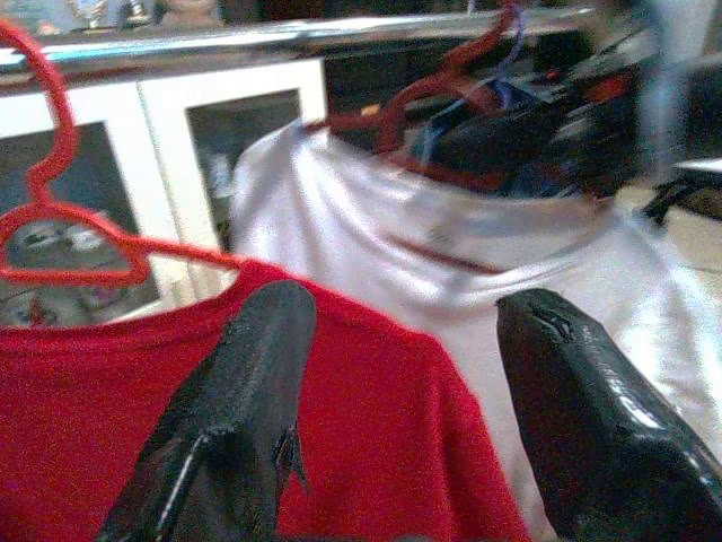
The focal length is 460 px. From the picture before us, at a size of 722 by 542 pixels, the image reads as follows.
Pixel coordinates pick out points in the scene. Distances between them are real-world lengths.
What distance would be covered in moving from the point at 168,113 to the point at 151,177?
0.101 meters

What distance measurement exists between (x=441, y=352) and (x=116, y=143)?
62.9cm

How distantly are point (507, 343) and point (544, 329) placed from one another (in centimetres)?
2.0

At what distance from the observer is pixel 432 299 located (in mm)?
336

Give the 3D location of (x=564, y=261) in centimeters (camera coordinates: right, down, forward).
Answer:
(14.7, -0.8, 33.0)

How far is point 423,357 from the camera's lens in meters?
0.206

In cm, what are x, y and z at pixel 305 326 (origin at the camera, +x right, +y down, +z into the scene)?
(-1.2, 1.1, 9.4)

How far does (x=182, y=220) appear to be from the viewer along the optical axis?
2.535 ft

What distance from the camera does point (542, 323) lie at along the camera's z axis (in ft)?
0.259

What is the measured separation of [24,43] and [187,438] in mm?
174

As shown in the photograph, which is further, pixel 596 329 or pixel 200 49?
pixel 200 49

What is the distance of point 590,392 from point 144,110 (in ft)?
2.429

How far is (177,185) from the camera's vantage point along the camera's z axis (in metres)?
0.742

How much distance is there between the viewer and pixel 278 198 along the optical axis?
0.374 m

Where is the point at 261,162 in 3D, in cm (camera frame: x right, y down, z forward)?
(-8.2, -9.0, 37.5)

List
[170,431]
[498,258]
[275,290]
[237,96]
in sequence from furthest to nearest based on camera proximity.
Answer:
[237,96] → [498,258] → [275,290] → [170,431]

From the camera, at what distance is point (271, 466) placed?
70 millimetres

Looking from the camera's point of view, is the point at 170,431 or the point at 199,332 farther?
the point at 199,332

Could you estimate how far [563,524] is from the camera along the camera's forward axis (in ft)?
0.231

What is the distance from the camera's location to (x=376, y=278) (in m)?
0.352

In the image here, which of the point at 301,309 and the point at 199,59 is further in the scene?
the point at 199,59

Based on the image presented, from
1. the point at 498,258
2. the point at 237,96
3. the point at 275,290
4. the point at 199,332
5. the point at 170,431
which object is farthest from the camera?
the point at 237,96
